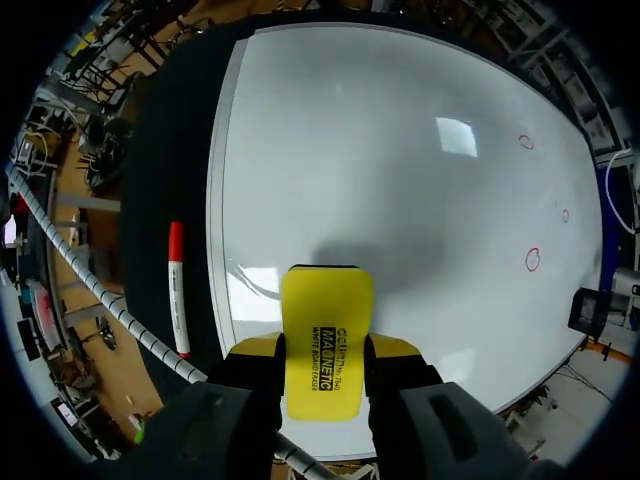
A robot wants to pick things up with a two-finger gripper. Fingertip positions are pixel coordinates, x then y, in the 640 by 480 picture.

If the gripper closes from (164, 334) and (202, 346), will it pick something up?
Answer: No

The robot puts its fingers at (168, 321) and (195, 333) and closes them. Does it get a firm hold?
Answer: Yes

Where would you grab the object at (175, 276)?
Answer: [[166, 293], [191, 299]]

